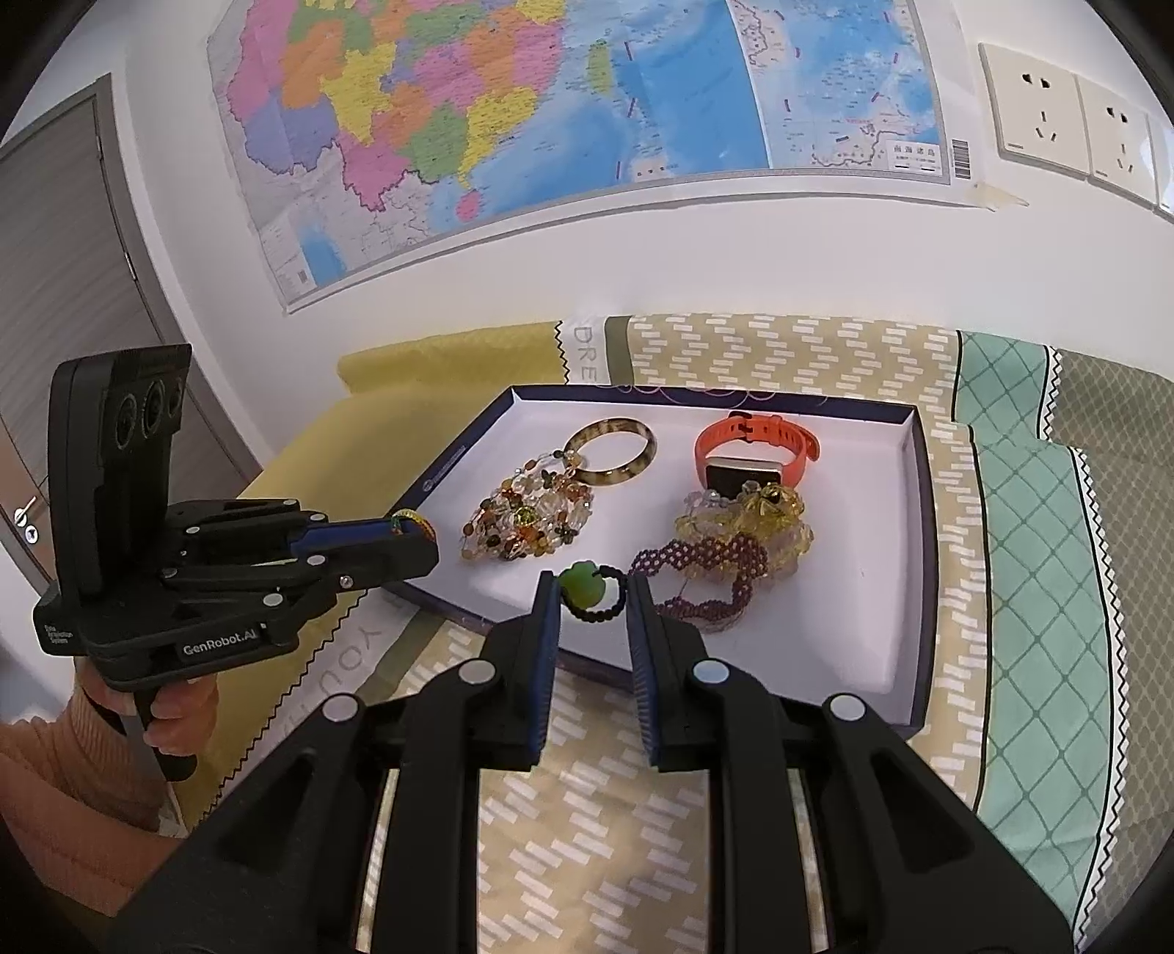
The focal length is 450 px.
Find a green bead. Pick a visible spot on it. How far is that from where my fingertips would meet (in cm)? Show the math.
Where the fingertips would meet: at (594, 596), depth ≈ 12.9 cm
Green bead: at (580, 584), depth ≈ 12.8 cm
Ahead = object depth - fingertip depth = 12.8 - 12.9 = -0.1 cm
Right of the fingertips ≈ -0.4 cm
Down from the fingertips ≈ -0.4 cm
Total distance = √(ahead² + right² + down²) = √((-0.1)² + (-0.4)² + (-0.4)²) = 0.6 cm
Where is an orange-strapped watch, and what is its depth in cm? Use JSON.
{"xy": [723, 475], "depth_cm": 23.1}
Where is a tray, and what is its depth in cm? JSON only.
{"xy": [853, 621], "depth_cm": 16.7}
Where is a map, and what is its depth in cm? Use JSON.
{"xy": [385, 127], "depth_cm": 33.6}
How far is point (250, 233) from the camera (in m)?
0.554
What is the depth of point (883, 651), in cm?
15.1
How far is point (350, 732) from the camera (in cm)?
5.9
